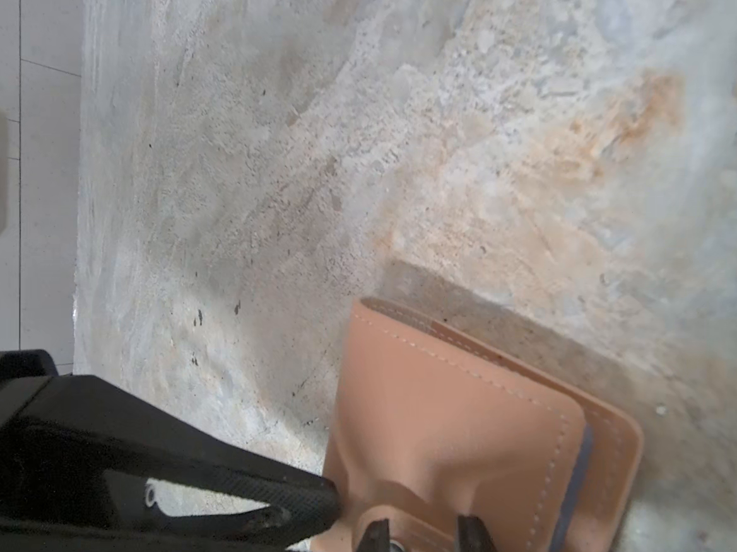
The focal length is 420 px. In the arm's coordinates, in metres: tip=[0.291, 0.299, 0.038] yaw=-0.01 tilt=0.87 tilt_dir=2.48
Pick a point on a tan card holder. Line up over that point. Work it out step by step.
Tan card holder: pixel (459, 434)
Where the gripper would land: (482, 508)
Offset right in the picture ≈ -0.001 m
Offset up in the picture ≈ 0.020 m
Picture right, in the arm's axes = (cos(yaw), sin(yaw)) = (cos(-0.01), sin(-0.01)) = (1.000, -0.010)
Picture up, in the arm's axes = (-sin(yaw), cos(yaw)) = (0.010, 1.000)
Move = offset right × picture right + offset up × picture up = -0.001 × (1.000, -0.010) + 0.020 × (0.010, 1.000) = (-0.001, 0.020) m
New position = tip + move = (0.291, 0.299) + (-0.001, 0.020) = (0.290, 0.319) m
Length of the move = √((-0.001)² + 0.020²) = 0.02002 m
Lined up already (within 0.02 m)? 0.02002 ≥ 0.02, so no
